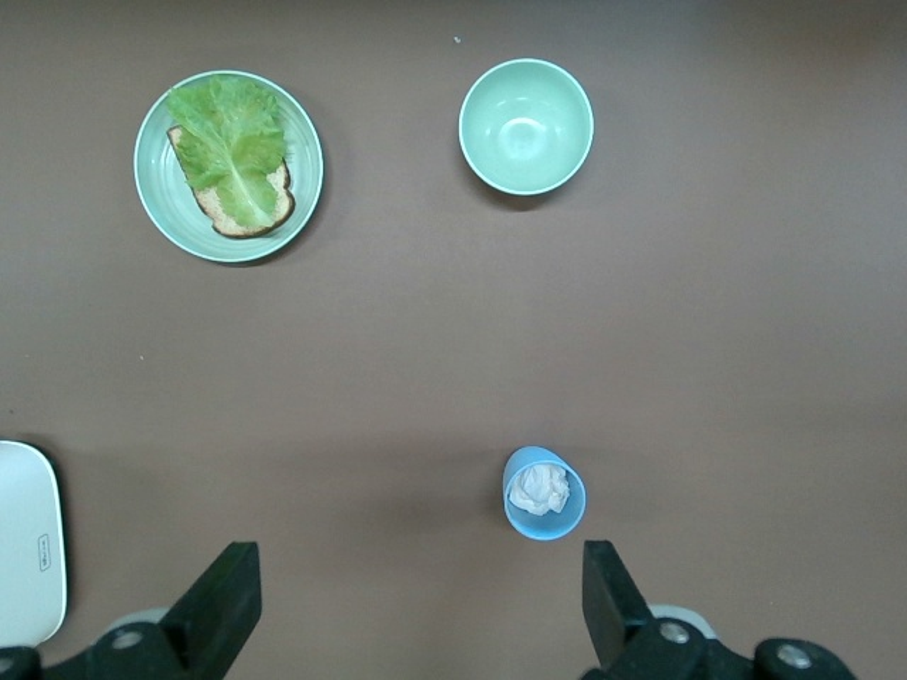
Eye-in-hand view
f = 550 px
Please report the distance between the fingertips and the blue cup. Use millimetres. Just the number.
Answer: 414
